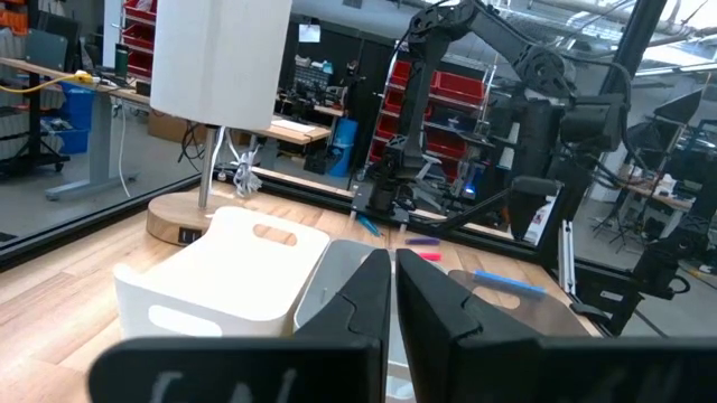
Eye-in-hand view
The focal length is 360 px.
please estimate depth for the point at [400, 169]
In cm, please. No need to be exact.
Around 73 cm
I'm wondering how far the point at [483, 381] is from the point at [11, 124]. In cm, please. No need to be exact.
Around 286 cm
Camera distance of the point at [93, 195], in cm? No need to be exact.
Around 223 cm
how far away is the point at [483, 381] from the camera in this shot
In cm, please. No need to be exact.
Around 5 cm
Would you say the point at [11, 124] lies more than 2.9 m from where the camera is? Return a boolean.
False
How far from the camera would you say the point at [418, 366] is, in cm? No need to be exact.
Around 8 cm
